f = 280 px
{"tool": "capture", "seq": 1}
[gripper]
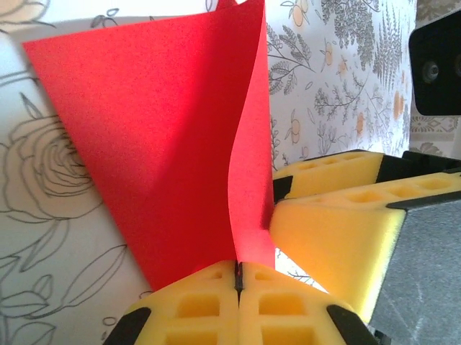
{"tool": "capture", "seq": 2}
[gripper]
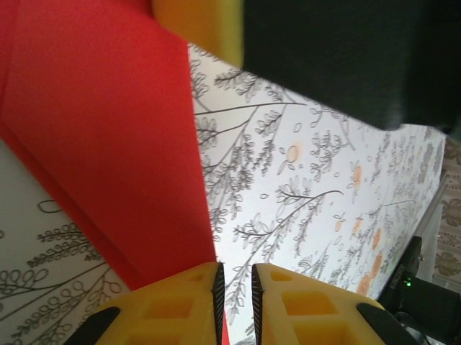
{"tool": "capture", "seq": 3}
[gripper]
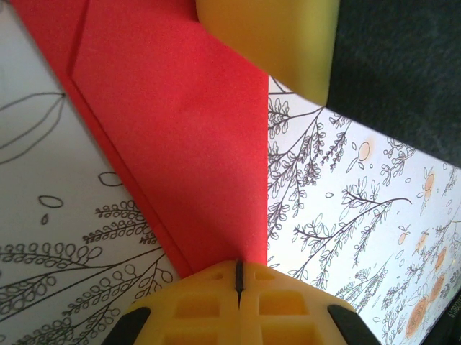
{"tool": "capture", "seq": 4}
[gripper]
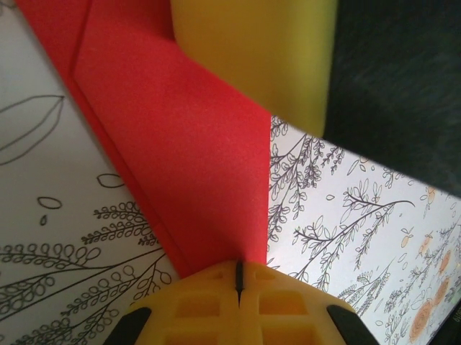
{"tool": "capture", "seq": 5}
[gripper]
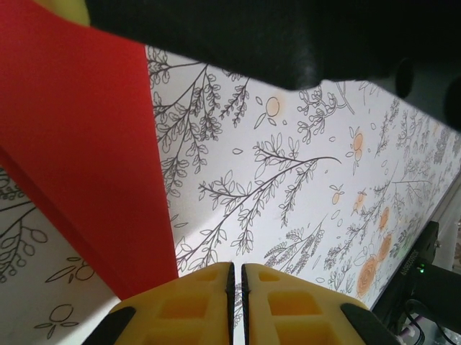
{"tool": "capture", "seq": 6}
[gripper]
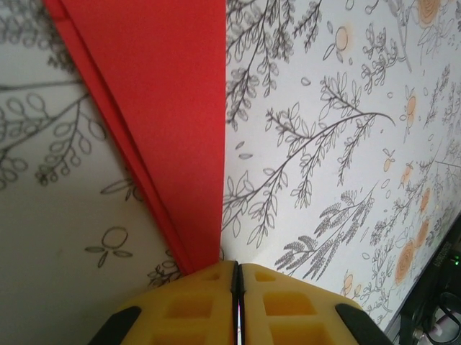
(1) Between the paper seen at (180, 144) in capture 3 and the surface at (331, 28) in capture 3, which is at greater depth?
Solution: the paper seen at (180, 144) in capture 3
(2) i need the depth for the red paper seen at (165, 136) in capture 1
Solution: approx. 85 millimetres
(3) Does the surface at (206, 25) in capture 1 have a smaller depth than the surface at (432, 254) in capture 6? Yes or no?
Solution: yes
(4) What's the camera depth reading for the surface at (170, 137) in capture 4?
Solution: approx. 69 millimetres
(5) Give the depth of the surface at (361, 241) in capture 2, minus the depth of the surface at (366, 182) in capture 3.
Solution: 113 millimetres
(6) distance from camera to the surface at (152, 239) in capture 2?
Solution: approx. 91 millimetres
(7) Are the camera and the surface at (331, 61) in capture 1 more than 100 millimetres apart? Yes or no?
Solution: yes
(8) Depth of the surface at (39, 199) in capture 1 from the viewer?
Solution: approx. 65 millimetres
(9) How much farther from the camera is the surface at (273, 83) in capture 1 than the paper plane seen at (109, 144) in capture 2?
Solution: 62 millimetres
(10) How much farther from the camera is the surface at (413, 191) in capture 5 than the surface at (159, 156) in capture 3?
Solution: 240 millimetres
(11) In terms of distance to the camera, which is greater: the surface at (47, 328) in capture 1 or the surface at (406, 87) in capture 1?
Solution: the surface at (406, 87) in capture 1
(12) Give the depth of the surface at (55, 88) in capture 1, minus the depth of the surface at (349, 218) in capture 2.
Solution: -154 millimetres
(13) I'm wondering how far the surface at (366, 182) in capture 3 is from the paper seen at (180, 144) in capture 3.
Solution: approx. 101 millimetres
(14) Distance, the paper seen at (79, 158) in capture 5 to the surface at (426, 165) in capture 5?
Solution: approx. 367 millimetres
